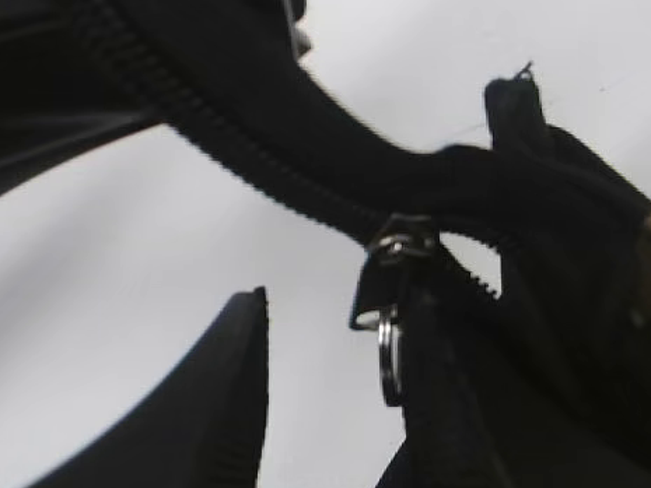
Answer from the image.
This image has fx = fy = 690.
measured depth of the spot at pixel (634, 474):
6.9 centimeters
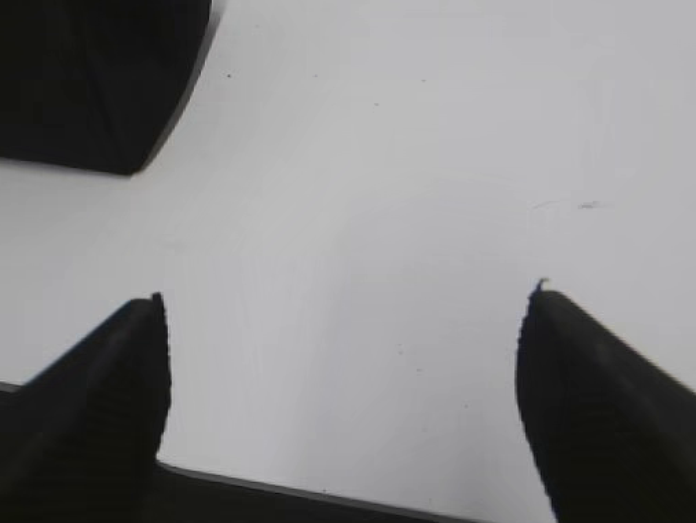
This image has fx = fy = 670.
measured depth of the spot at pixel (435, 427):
30.8 centimeters
